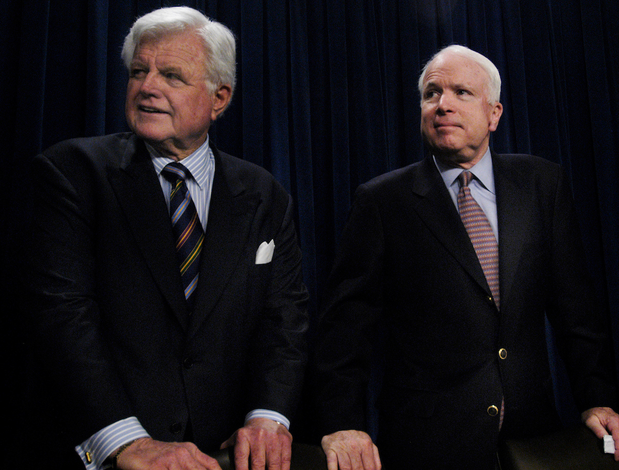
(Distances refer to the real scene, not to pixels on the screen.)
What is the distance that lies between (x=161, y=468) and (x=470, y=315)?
2.90 ft

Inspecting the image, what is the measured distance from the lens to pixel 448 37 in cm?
220

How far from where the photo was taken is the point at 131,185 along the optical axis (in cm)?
124

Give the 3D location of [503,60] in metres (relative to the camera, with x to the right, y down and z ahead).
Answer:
(0.86, -0.77, 2.29)

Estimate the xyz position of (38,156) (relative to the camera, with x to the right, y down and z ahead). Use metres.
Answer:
(-0.64, -0.18, 1.22)

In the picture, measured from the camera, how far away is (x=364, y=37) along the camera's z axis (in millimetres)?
2092

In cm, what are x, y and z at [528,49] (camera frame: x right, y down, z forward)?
(99, -83, 232)

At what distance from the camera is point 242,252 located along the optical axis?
130cm

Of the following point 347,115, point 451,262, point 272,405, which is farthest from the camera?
point 347,115

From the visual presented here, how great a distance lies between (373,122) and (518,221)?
78cm

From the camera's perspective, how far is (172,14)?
1385mm

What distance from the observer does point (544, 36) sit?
7.61 feet

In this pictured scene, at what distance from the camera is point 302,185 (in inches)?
77.2

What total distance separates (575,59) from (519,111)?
1.36 ft

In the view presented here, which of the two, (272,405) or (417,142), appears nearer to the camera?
(272,405)

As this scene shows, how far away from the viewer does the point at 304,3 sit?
80.2 inches

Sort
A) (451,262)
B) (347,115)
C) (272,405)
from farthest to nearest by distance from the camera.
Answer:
(347,115) > (451,262) > (272,405)

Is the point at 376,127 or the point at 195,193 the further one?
the point at 376,127

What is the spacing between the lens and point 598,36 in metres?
2.33

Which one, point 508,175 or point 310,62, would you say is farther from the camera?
point 310,62

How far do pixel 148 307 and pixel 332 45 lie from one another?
52.9 inches

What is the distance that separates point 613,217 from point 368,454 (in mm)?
1598

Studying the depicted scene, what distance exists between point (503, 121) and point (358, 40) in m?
0.72
